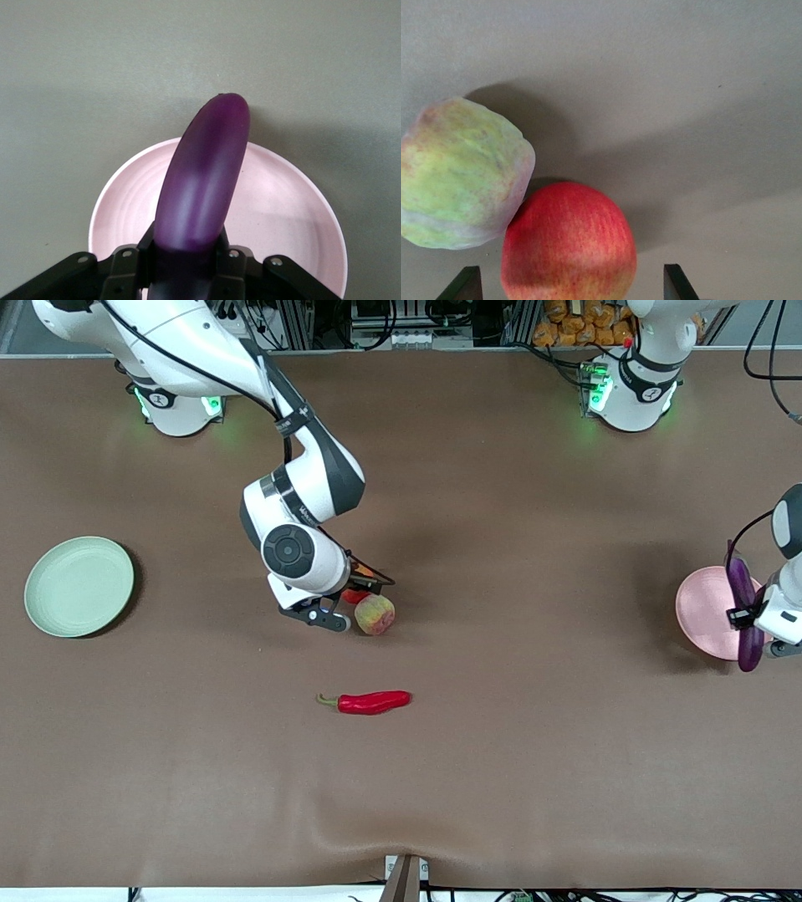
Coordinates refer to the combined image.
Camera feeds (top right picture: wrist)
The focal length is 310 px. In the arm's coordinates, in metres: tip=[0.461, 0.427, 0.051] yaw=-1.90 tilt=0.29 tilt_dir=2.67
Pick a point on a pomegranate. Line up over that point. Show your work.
Pomegranate: at (568, 249)
Going straight down, the gripper lands at: (572, 271)
Error right in the picture ≈ -0.001 m
Error up in the picture ≈ 0.021 m
Picture right, in the arm's axes = (cos(yaw), sin(yaw)) = (cos(-1.90), sin(-1.90)) = (-0.323, -0.946)
Picture up, in the arm's axes = (-sin(yaw), cos(yaw)) = (0.946, -0.323)
Move = error right × picture right + error up × picture up = -0.001 × (-0.323, -0.946) + 0.021 × (0.946, -0.323) = (0.020, -0.006) m
New position = tip + move = (0.461, 0.427) + (0.020, -0.006) = (0.481, 0.421) m
Distance to move = √(0.020² + (-0.006)²) = 0.021 m
Lined up already (within 0.02 m)? 0.021 ≥ 0.02, so no
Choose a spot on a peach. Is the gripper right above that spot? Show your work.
Peach: at (456, 174)
Going straight down, the gripper lands at: (572, 271)
Error right in the picture ≈ -0.049 m
Error up in the picture ≈ 0.060 m
Picture right, in the arm's axes = (cos(yaw), sin(yaw)) = (cos(-1.90), sin(-1.90)) = (-0.323, -0.946)
Picture up, in the arm's axes = (-sin(yaw), cos(yaw)) = (0.946, -0.323)
Move = error right × picture right + error up × picture up = -0.049 × (-0.323, -0.946) + 0.060 × (0.946, -0.323) = (0.073, 0.027) m
New position = tip + move = (0.461, 0.427) + (0.073, 0.027) = (0.534, 0.454) m
Distance to move = √(0.073² + 0.027²) = 0.078 m
Lined up (within 0.02 m)? 0.078 ≥ 0.02, so no
